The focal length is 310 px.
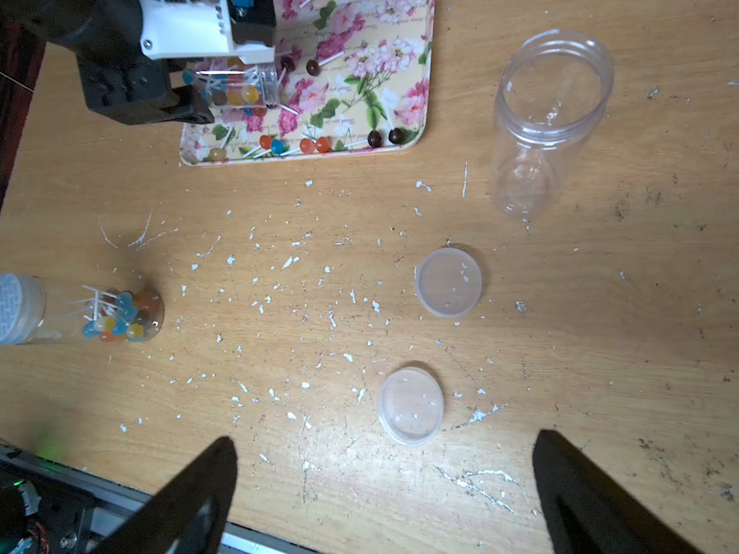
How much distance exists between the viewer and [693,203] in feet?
0.708

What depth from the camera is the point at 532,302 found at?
0.241 m

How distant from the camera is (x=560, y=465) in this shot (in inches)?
3.18

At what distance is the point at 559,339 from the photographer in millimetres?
232

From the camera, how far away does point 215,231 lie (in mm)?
361

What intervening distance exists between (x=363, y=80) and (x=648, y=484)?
39.3cm

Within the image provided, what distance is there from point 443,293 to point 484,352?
5.4 centimetres

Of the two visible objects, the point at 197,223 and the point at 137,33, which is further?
the point at 197,223

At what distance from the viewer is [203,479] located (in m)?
0.084

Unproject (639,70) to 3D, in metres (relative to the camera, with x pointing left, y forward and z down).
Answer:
(-0.218, 0.240, -0.156)

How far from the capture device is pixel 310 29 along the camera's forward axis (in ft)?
1.165

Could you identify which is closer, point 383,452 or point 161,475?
point 383,452

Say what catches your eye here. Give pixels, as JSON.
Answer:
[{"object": "empty clear jar", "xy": [550, 119]}]

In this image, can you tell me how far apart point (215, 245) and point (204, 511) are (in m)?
0.314

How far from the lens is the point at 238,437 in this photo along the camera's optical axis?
12.19 inches

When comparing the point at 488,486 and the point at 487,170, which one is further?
the point at 487,170

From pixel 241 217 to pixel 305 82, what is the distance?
0.157 metres

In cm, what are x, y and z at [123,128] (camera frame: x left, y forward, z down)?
(34.4, 44.4, -19.4)
